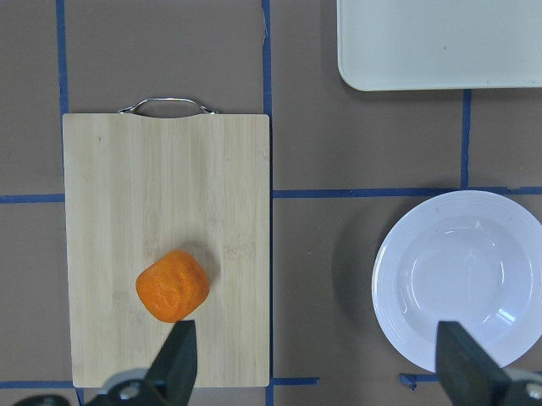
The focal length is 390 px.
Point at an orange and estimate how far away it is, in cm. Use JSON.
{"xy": [172, 287], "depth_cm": 42.4}
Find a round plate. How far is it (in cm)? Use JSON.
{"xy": [461, 280], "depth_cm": 48.6}
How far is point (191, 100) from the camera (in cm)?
46.6
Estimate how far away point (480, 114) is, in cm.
47.6
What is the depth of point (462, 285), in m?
0.487
